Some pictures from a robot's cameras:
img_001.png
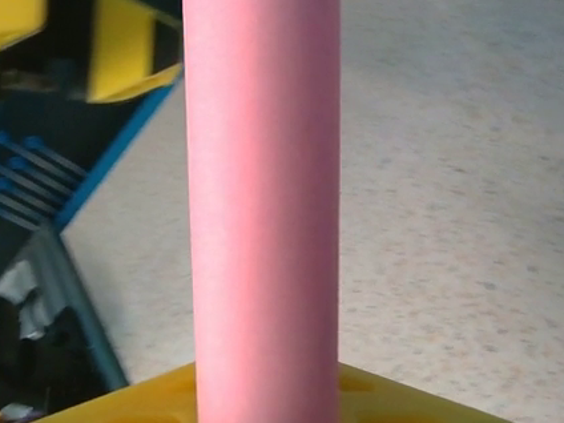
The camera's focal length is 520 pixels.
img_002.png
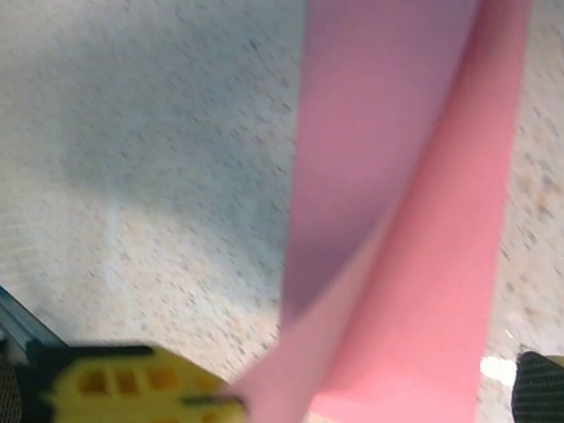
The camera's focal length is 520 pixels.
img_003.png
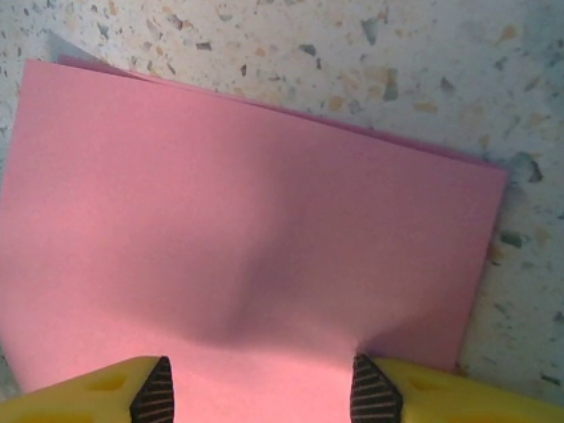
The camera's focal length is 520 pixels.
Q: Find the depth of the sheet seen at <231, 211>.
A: Somewhere near 98mm.
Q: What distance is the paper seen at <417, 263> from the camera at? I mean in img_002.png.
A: Around 202mm.
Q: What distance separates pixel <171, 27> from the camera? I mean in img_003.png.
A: About 93mm.
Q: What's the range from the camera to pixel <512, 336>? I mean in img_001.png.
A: Depth: 309mm.
